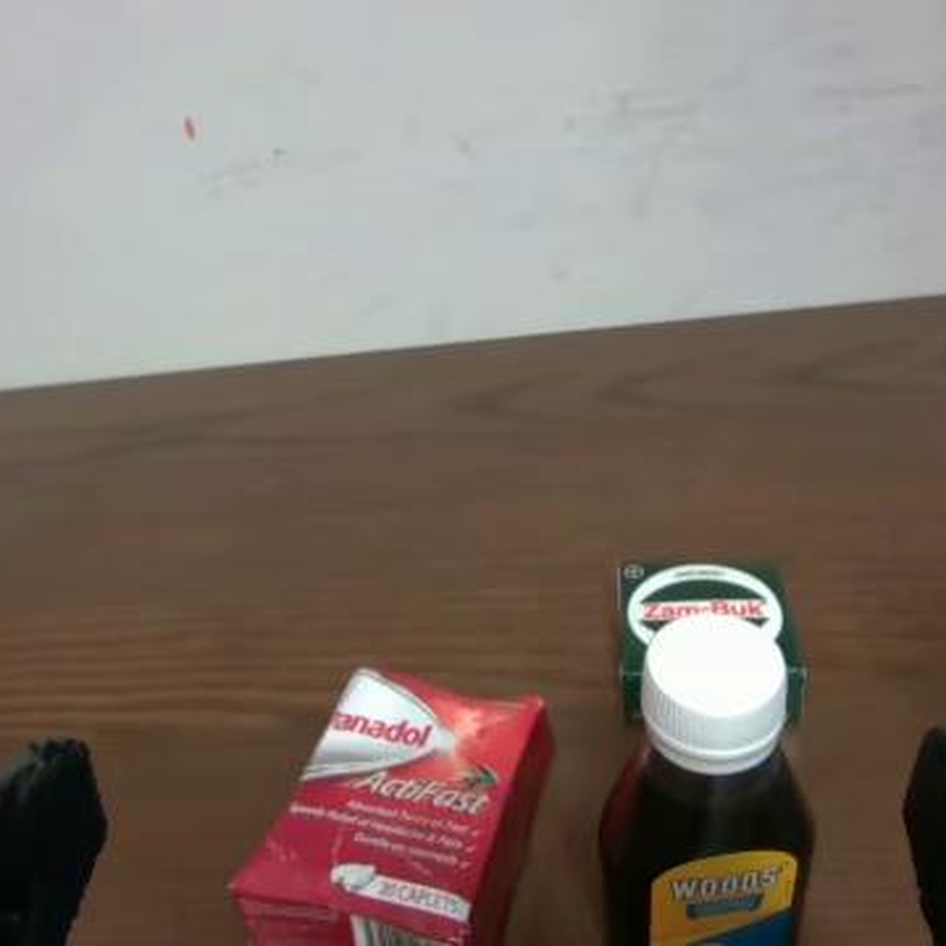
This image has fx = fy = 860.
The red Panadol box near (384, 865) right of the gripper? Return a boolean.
false
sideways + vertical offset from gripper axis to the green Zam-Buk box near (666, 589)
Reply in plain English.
The in-plane displacement from the gripper axis to the green Zam-Buk box near (666, 589) amounts to 0.07 metres to the right and 0.11 metres down.
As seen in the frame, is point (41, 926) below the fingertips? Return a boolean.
True.
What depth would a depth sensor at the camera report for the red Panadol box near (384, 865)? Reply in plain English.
The red Panadol box near (384, 865) sits about 0.23 metres away.
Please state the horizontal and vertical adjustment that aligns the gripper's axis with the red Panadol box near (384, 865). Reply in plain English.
Aligning the claw with the red Panadol box near (384, 865) in the gripper's own frame takes 0.03 metres to the left and 0.13 metres down.
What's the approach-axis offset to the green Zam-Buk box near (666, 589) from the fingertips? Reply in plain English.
Approx. 0.21 metres.
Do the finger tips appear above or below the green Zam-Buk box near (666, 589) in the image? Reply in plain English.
In the image, the finger tips are below the green Zam-Buk box near (666, 589).
